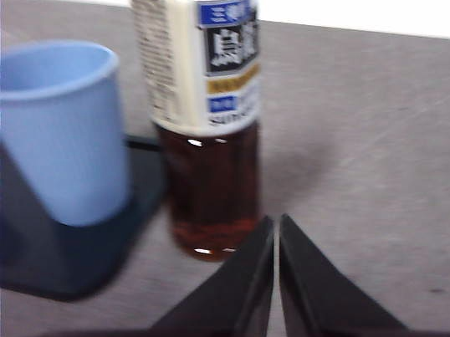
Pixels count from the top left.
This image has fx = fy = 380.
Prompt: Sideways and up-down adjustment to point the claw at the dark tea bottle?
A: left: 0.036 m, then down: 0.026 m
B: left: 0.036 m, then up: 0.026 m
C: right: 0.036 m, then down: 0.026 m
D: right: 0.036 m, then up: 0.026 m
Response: B

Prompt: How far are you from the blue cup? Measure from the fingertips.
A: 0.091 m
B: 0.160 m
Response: B

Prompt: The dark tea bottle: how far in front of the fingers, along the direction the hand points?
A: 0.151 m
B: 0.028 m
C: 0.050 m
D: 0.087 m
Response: D

